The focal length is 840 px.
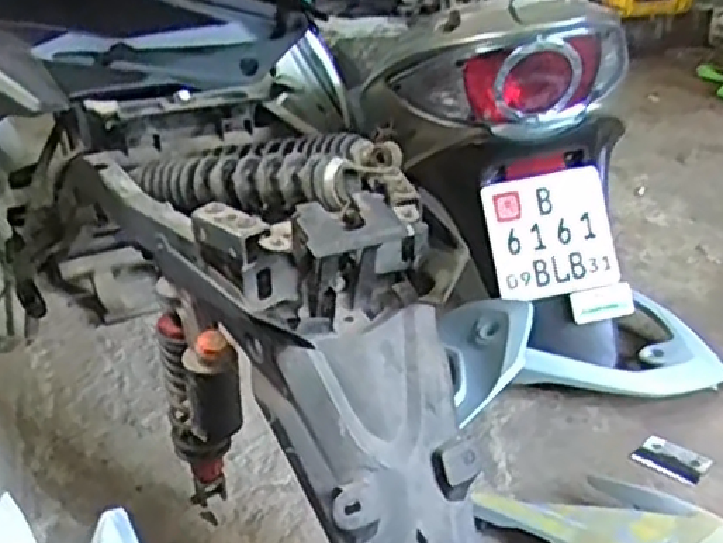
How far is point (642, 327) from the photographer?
1.230m

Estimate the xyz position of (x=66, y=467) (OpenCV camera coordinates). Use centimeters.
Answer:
(-36.2, 24.2, 104.6)

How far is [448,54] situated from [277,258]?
547mm

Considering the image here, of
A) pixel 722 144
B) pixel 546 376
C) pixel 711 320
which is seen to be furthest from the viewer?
pixel 722 144

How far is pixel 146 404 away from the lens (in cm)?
114.2

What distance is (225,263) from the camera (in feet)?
2.283

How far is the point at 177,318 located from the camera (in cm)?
82.3

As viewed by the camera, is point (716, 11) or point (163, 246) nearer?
point (163, 246)

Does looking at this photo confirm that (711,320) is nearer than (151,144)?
No

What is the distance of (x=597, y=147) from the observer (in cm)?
117.4

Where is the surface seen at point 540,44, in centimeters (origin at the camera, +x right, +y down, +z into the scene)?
(22.2, -27.9, 105.7)

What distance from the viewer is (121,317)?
1.324 metres

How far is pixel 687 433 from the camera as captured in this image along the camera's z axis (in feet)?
3.587

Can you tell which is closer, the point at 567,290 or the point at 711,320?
the point at 567,290

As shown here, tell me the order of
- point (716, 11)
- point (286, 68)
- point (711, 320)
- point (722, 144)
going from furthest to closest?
point (716, 11)
point (722, 144)
point (286, 68)
point (711, 320)

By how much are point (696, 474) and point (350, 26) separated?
1.648 metres

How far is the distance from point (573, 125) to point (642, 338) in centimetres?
33.2

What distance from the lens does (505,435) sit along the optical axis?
1.092 metres

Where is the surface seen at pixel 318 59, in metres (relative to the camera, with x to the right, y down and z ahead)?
(-0.076, -0.380, 1.573)

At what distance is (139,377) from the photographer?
1.195m

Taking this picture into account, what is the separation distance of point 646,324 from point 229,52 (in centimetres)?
69.7

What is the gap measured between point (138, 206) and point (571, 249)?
0.632 metres

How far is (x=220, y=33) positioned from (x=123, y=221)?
0.293 m
